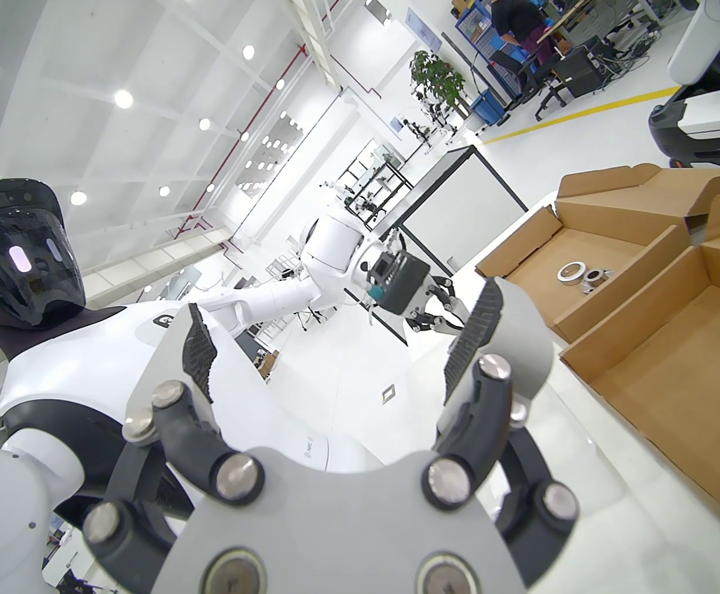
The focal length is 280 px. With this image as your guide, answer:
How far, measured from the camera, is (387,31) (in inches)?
184.93

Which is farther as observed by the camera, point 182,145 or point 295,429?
point 182,145

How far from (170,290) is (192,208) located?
5.712 ft

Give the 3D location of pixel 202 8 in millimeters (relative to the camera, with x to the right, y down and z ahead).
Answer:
(-1897, -3496, 2967)

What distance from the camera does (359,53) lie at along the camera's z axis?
495.3 cm

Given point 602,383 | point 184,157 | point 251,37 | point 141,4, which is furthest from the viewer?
point 184,157

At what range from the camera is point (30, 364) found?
307mm

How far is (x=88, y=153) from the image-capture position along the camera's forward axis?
3098 mm

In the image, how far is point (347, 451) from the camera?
50.4cm

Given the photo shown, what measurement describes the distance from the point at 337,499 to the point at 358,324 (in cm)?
364.2

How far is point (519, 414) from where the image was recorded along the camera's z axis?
0.248ft

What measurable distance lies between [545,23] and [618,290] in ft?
15.11

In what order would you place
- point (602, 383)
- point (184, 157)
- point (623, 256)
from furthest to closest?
point (184, 157)
point (623, 256)
point (602, 383)

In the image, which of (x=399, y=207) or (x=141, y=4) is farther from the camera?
(x=141, y=4)

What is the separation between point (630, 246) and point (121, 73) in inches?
181.58

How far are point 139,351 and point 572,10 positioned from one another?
4.50m

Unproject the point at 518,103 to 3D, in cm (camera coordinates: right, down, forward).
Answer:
(234.0, -287.1, 400.5)

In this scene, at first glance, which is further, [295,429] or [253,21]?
[253,21]

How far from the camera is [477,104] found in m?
4.17

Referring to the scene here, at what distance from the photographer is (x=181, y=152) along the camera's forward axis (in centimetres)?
429.1

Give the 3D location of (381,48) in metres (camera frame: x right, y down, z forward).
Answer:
(0.380, -4.553, 4.843)

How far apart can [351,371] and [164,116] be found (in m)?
4.25

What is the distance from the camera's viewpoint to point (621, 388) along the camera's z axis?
34.5cm
